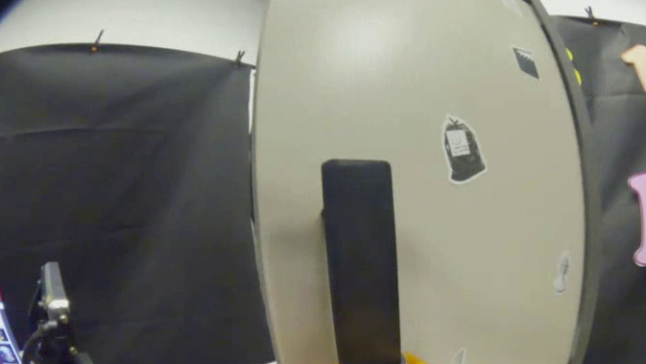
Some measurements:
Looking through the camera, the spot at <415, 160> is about 16 cm away.
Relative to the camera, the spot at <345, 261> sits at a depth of 12 cm.
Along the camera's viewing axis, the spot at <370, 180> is 12 cm out.
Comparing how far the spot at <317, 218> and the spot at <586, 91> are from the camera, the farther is the spot at <586, 91>.
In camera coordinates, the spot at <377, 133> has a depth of 16 cm.
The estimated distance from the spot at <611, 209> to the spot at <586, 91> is 47 cm.
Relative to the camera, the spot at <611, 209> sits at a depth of 61 cm.
